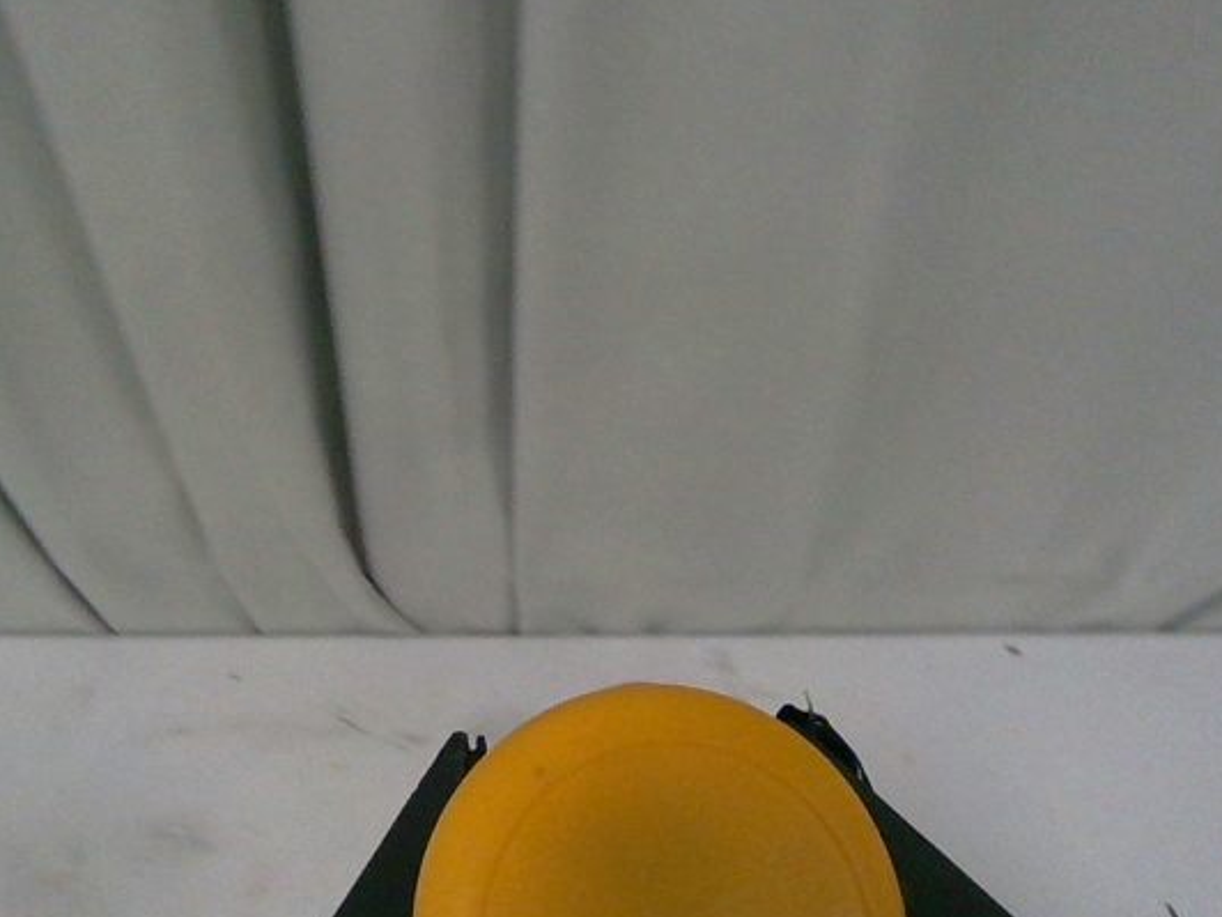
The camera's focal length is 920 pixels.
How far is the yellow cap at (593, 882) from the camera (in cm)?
7.1
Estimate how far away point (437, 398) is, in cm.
35.4
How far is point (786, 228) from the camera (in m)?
0.30
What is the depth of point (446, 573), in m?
0.44
